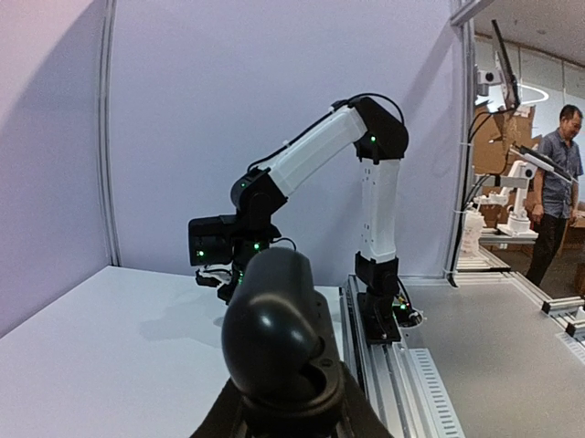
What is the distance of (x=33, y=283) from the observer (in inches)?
22.13

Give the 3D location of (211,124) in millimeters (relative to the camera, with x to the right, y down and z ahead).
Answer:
(-209, -239, 786)

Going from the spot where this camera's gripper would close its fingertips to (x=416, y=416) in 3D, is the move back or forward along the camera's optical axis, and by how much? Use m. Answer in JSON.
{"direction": "forward", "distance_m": 0.266}

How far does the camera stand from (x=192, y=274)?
89.0 centimetres

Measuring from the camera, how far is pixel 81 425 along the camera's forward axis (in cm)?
30.1

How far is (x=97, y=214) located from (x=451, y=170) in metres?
1.037

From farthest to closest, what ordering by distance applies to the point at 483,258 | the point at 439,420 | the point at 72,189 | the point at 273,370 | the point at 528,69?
the point at 528,69
the point at 483,258
the point at 72,189
the point at 439,420
the point at 273,370

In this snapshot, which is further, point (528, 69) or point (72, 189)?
point (528, 69)

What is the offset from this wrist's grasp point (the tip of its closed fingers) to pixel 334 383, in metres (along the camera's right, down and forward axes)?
(0.010, -0.013, -0.027)

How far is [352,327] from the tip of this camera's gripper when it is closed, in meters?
0.562

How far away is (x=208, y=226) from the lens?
0.439 metres

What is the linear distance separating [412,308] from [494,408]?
0.329 meters

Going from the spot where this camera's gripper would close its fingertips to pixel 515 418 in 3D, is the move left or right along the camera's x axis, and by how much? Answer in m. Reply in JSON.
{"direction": "right", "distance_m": 0.340}

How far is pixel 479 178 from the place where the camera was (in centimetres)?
72.7

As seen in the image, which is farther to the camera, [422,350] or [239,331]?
[422,350]

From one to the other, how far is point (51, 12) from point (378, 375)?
3.538 ft

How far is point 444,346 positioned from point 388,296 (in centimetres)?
15.7

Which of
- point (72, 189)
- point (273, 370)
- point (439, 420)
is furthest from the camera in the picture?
point (72, 189)

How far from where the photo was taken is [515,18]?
8.947ft

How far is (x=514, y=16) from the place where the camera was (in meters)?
2.707

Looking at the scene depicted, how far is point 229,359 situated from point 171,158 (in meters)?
0.841

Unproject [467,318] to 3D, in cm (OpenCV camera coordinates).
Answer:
(40.5, 23.7, 60.4)

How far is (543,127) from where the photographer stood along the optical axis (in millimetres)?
3282

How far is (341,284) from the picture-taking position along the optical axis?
846mm

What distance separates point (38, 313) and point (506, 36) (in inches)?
207.71

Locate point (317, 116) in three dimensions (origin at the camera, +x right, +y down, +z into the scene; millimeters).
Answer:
(69, -248, 757)
